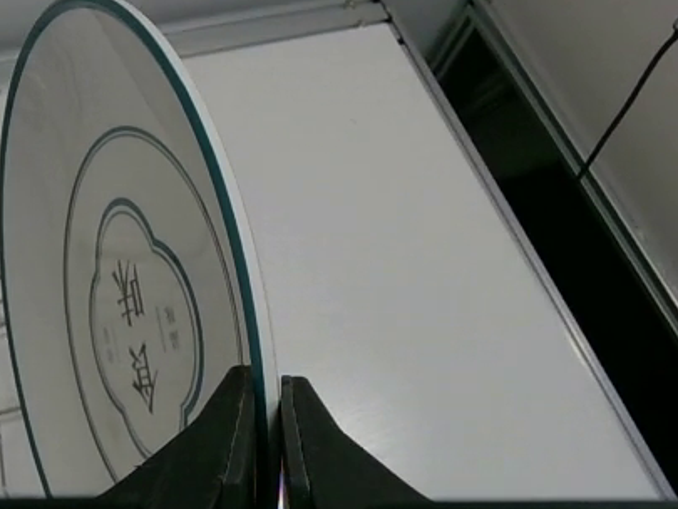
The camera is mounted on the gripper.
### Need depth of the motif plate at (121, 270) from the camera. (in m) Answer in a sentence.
The range from the camera to the motif plate at (121, 270) is 0.198m.

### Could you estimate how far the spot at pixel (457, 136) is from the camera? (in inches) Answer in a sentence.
Along the camera's viewing axis, the spot at pixel (457, 136) is 26.8in out.

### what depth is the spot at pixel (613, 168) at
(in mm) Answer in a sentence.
The distance from the camera to the spot at pixel (613, 168) is 792mm.

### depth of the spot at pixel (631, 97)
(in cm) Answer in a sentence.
The spot at pixel (631, 97) appears at a camera distance of 64.5cm.

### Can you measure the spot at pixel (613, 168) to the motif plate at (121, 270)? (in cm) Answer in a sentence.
The spot at pixel (613, 168) and the motif plate at (121, 270) are 71.3cm apart.

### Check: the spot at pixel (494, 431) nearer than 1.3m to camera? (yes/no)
yes

